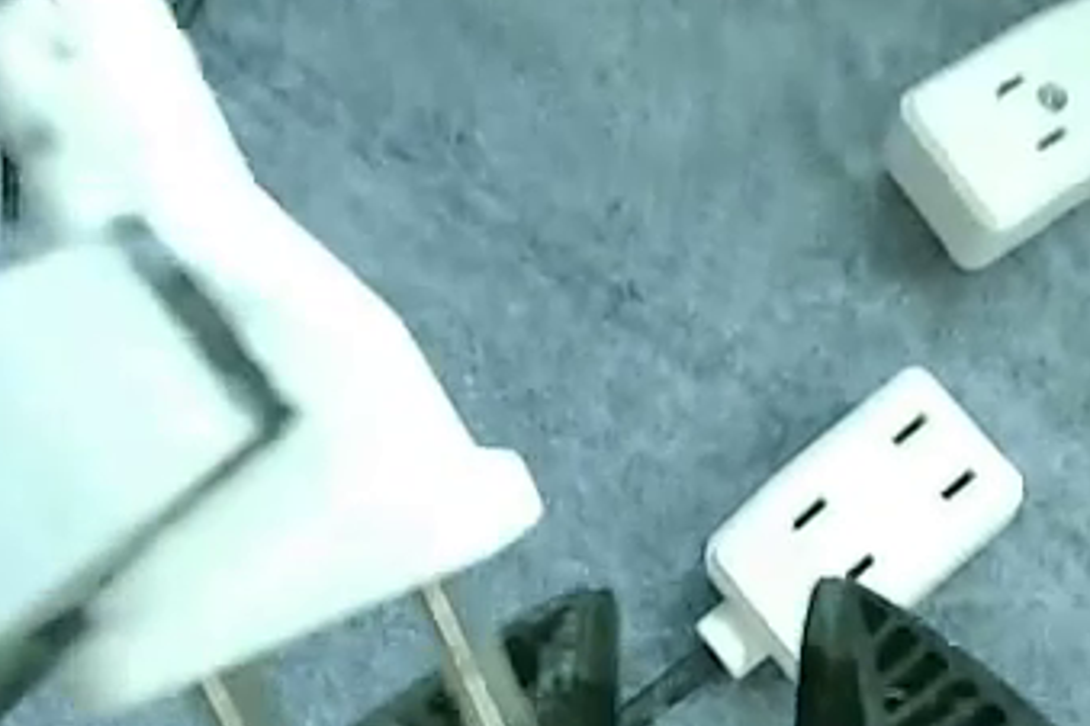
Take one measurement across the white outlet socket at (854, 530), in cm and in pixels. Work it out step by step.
Real size ≈ 5.7 cm
Opposite edges: (711, 650), (978, 428)
Apparent size = √((978 - 711)² + (650 - 428)²) = 347 px
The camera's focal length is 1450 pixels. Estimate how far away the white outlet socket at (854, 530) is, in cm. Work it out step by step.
Depth = focal length × real size / apparent size = 1450 × 5.7 / 347 = 23.8 cm
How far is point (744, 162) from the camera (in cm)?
25.9
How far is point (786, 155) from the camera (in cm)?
26.0
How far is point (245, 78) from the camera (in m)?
0.259
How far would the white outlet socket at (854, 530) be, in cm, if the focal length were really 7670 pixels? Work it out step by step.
Depth = focal length × real size / apparent size = 7670 × 5.7 / 347 = 126.0 cm
